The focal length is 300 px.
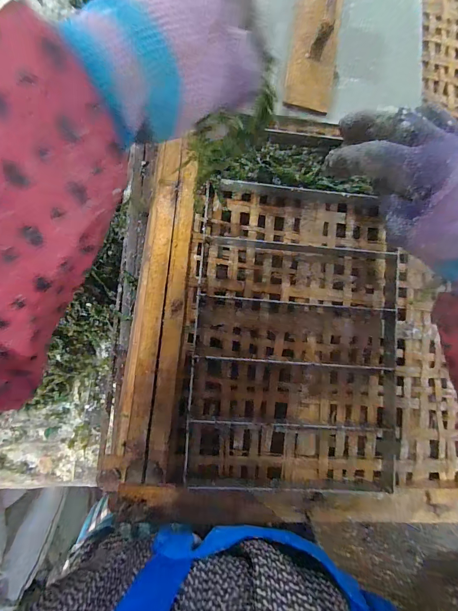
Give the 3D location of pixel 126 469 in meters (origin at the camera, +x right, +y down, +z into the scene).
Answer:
(-0.095, 0.151, 0.281)

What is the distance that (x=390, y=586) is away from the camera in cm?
109.4

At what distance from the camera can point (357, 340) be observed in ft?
1.046

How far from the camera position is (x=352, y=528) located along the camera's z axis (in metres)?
1.159

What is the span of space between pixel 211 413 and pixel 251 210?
0.214 m

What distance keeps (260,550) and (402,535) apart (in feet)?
4.502

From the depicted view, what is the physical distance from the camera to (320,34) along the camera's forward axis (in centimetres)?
29.9

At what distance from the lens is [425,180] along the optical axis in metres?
0.183

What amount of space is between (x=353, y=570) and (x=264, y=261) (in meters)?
1.365

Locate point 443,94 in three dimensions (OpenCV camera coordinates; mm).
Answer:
(256, -251, 363)

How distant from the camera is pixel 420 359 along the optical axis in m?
0.325

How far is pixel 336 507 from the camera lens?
0.300 m

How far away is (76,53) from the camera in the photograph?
0.115 metres

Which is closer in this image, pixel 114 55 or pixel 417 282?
pixel 114 55

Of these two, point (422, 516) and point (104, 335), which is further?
point (104, 335)

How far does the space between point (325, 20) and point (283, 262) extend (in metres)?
0.233

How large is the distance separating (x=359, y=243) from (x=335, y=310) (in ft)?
0.260

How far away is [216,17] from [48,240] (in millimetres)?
126

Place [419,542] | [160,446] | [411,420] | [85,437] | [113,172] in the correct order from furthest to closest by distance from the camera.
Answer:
1. [419,542]
2. [85,437]
3. [411,420]
4. [160,446]
5. [113,172]

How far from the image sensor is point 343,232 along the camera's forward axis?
0.332m

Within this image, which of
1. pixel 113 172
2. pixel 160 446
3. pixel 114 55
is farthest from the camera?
pixel 160 446

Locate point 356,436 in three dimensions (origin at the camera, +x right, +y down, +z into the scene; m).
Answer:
(0.131, 0.134, 0.311)

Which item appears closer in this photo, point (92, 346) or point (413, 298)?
point (413, 298)
